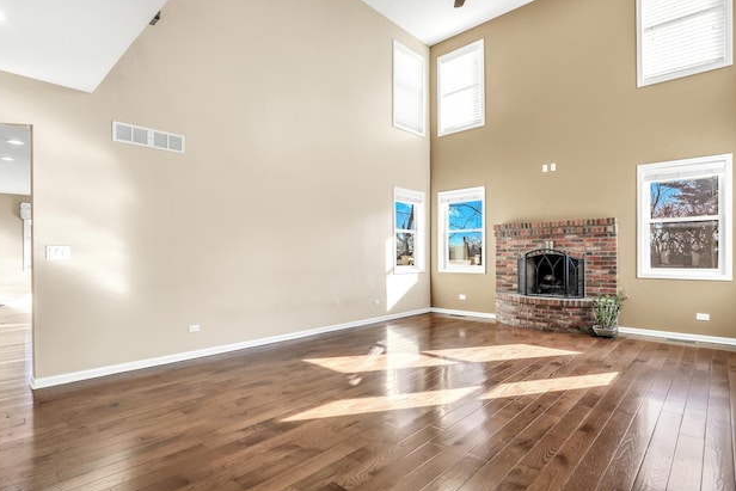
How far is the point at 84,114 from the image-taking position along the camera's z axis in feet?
11.9

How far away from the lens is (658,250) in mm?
5243

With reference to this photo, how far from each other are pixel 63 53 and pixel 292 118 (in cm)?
267

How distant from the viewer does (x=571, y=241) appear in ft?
19.1

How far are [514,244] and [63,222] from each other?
5932 millimetres

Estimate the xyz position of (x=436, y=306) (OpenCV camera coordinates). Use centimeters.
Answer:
(133, 118, 747)

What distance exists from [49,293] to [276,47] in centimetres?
383

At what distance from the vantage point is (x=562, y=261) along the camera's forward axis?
595 cm

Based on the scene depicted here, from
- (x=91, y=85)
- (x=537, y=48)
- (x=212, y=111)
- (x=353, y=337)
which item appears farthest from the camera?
(x=537, y=48)

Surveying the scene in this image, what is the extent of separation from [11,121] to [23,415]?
2.43 m

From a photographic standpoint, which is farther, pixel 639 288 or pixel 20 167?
pixel 20 167

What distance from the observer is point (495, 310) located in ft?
21.6

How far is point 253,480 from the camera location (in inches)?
77.5

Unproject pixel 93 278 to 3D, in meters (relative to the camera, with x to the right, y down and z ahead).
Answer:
(-2.60, 0.32, 3.67)

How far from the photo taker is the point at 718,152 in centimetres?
474

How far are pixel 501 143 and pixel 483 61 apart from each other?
1574 millimetres

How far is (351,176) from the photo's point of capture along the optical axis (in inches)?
239

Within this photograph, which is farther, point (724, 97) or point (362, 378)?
point (724, 97)

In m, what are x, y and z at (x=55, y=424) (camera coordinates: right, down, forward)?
(-2.14, 1.23, 2.66)

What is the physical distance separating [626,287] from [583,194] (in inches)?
57.5

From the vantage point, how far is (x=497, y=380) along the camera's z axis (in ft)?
11.4

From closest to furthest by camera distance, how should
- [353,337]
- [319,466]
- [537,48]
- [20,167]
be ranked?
[319,466] → [353,337] → [537,48] → [20,167]
